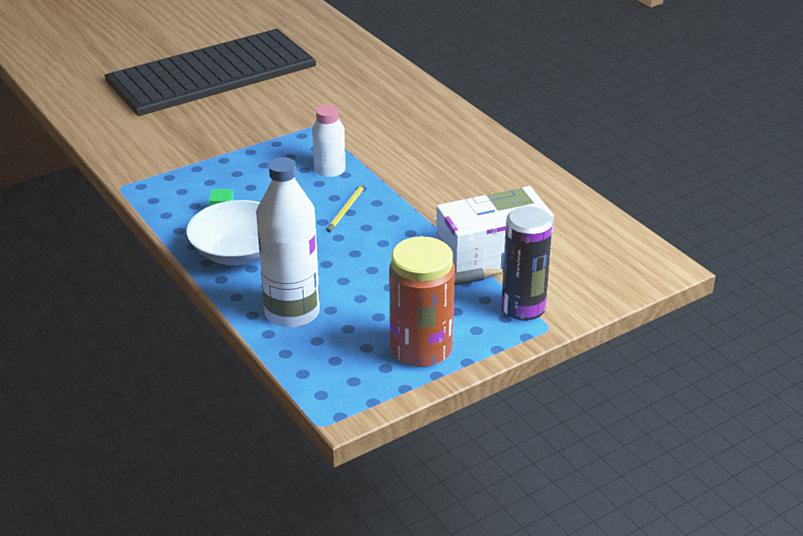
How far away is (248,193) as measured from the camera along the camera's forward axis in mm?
1744

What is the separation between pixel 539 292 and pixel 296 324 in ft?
0.94

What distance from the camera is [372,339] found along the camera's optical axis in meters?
1.49

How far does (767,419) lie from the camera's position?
231.0 centimetres

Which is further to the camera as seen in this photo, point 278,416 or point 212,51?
point 278,416

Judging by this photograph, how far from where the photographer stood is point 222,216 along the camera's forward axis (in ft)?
5.45

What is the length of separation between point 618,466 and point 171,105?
97.0cm

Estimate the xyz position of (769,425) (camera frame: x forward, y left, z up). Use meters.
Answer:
(2.298, -0.658, -0.280)

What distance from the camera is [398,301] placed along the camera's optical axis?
1405 mm

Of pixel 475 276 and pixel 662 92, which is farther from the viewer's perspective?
pixel 662 92

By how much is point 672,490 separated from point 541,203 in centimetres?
78.2

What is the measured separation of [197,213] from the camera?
5.382ft

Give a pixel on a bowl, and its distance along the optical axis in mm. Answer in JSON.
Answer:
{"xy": [227, 232], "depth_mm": 1658}

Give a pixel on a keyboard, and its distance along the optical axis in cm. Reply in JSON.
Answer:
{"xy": [208, 71], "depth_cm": 199.2}

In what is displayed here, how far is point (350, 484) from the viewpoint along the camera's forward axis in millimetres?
2185

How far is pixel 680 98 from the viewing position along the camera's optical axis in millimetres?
3255

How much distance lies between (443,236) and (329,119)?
10.05 inches

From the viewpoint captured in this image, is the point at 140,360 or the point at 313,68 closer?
the point at 313,68

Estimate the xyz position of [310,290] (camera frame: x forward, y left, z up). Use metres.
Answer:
(1.496, 0.105, -0.026)
